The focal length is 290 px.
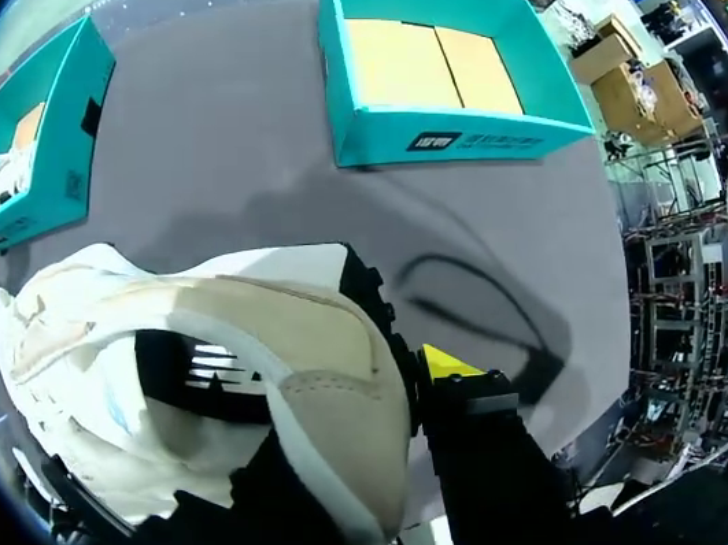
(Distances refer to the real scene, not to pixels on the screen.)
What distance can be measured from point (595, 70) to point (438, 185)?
97.58 inches

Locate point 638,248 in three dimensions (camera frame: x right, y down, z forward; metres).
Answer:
(2.032, -0.114, 1.446)

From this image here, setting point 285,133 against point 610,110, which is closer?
point 285,133

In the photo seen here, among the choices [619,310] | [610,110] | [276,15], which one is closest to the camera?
[276,15]

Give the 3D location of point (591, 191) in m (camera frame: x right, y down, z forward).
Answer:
(0.484, -0.165, 0.464)

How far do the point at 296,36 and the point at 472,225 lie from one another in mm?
415

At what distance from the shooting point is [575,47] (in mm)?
1547

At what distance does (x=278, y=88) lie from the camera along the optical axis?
0.342m

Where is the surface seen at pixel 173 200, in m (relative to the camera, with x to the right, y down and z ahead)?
(-0.254, -0.085, 0.315)

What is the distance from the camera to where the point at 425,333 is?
0.379 metres

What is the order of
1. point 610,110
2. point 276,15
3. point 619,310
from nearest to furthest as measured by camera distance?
point 276,15 < point 619,310 < point 610,110

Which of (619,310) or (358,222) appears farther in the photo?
(619,310)

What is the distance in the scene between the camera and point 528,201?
0.420 metres

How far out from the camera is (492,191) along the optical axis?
40.5 cm

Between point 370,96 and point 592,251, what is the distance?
0.517 metres

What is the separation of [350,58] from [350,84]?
34mm

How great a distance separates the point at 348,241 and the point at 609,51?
2.580 meters

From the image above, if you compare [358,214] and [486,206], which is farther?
[486,206]

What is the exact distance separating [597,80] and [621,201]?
1119 millimetres

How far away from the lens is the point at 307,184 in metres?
0.351

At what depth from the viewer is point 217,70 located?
32.0 cm

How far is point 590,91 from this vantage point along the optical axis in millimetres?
1558

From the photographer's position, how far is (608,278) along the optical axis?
46.9 centimetres
